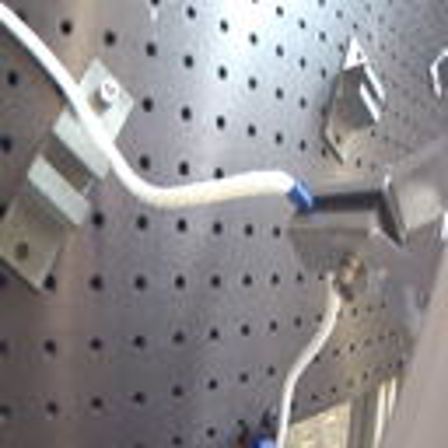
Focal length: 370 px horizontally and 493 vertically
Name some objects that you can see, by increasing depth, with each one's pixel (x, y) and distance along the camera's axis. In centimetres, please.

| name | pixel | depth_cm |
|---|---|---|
| gray metal bracket | [50, 201] | 14.1 |
| gray metal bracket | [358, 96] | 26.9 |

